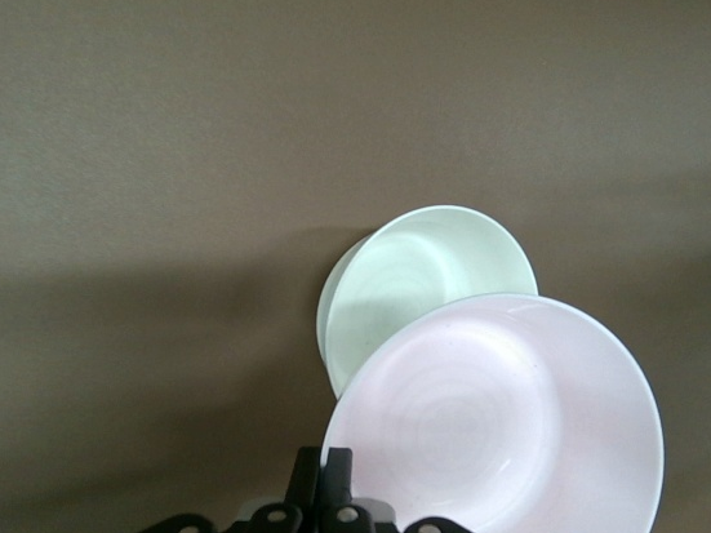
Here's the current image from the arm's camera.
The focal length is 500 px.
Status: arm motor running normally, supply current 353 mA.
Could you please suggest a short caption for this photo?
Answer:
Two pastel bowls and a black gripper
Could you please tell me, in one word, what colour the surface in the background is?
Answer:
Brown
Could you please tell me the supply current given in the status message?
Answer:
353 mA
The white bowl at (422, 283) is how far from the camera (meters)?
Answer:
0.273
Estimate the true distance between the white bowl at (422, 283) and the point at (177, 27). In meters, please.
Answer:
0.170
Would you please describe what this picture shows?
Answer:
A pale pink bowl overlaps a pale green one against a plain brown surface, with a black gripper at the bottom edge.
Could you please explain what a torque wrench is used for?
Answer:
A torque wrench is used to tighten nuts and bolts to a specific torque.
